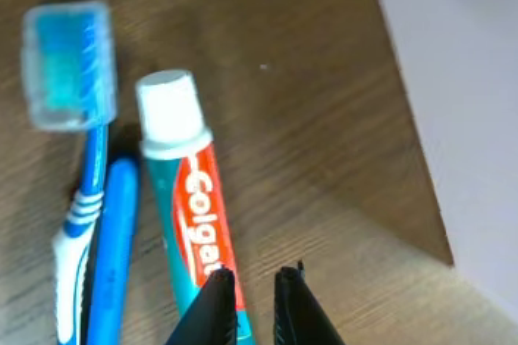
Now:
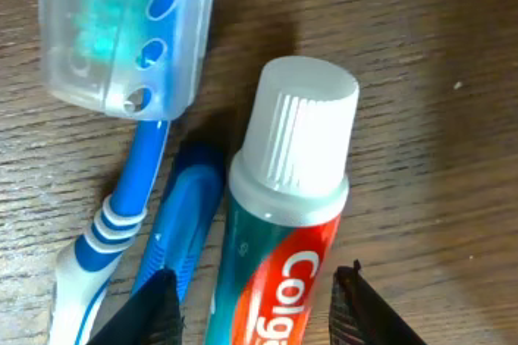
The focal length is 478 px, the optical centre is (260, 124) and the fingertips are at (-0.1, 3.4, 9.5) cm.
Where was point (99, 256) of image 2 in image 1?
[79, 226]
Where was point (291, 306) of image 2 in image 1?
[205, 214]
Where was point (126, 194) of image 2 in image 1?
[89, 180]
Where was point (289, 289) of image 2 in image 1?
[199, 202]
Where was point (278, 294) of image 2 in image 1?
[192, 206]
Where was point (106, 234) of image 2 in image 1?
[81, 211]
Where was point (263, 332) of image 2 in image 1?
[196, 239]
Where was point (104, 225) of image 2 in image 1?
[79, 206]
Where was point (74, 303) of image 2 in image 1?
[69, 260]
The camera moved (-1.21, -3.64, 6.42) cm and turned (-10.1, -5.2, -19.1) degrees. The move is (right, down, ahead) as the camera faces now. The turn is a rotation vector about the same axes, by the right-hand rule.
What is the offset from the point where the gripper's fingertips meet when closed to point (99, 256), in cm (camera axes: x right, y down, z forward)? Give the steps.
Match in image 1: (79, 226)
Lens distortion: small
Without the rotation = (79, 226) rotated by (10.1, 5.2, 19.1) degrees = (120, 85)
Parallax in y = 85 - 256 = -171 px
Pixels from centre = 85 - 124 = -39 px
Depth = (focal length · move down - pixels from centre · move ahead) / parallax = (478 · (-3.64) - (-39) · 6.42) / (-171) = (-1739.92 - (-250.38)) / (-171) = -1489.54 / (-171) = 8.7 cm
Right of the camera = (x - centre x) · depth / focal length = (99 - 260) · 8.7 / 478 = -2.9 cm
Down from the camera = (y - centre y) · depth / focal length = (256 - 124) · 8.7 / 478 = 2.4 cm
Offset = (right, down, depth) - fingertips = (-2.9, 2.4, 8.7) - (-0.1, 3.4, 9.5) = (-2.8, -1.0, -0.8) cm
Is that point where the fingertips would close? maybe
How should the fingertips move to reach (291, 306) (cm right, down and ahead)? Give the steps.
Match in image 1: (205, 214)
Lens distortion: small
Without the rotation = (205, 214) rotated by (10.1, 5.2, 19.1) degrees = (236, 115)
Parallax in y = 115 - 306 = -191 px
Pixels from centre = 115 - 124 = -9 px
Depth = (focal length · move down - pixels from centre · move ahead) / parallax = (478 · (-3.64) - (-9) · 6.42) / (-191) = (-1739.92 - (-57.78)) / (-191) = -1682.14 / (-191) = 8.8 cm
Right of the camera = (x - centre x) · depth / focal length = (291 - 260) · 8.8 / 478 = 0.6 cm
Down from the camera = (y - centre y) · depth / focal length = (306 - 124) · 8.8 / 478 = 3.4 cm
Offset = (right, down, depth) - fingertips = (0.6, 3.4, 8.8) - (-0.1, 3.4, 9.5) = (0.7, 0.0, -0.7) cm
Is that point where the fingertips would close? yes
